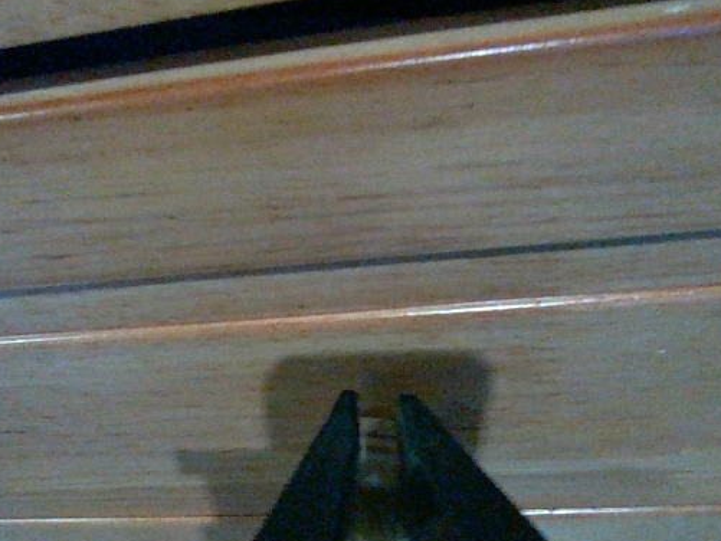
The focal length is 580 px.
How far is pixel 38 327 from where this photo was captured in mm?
95

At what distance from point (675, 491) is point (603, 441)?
0.03 metres

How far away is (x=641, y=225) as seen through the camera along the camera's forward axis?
7.9 centimetres

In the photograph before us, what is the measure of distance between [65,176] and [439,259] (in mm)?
53

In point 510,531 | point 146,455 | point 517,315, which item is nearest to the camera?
point 510,531

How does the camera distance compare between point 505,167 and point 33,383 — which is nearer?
point 505,167

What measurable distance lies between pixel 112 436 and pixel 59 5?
84 mm

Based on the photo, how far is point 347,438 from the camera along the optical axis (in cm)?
8.4

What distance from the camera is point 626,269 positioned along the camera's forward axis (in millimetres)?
85

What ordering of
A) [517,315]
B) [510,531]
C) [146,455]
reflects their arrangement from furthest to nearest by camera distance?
[146,455]
[517,315]
[510,531]

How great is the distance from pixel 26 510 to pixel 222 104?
12.4 centimetres

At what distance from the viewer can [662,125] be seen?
2.76 inches

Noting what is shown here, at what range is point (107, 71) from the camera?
71 mm

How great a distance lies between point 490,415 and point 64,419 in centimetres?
8.4

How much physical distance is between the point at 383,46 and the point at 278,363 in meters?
0.06

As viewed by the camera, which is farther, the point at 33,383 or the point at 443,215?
the point at 33,383

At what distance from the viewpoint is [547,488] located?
12.3 cm

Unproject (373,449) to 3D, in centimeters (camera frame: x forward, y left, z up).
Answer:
(10.3, -0.2, -3.2)

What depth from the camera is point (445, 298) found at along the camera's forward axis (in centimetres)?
8.9

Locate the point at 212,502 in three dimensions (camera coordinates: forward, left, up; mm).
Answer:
(130, 35, -55)

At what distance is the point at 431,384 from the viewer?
102 millimetres

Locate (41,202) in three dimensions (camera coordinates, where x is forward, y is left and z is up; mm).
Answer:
(78, 45, 10)
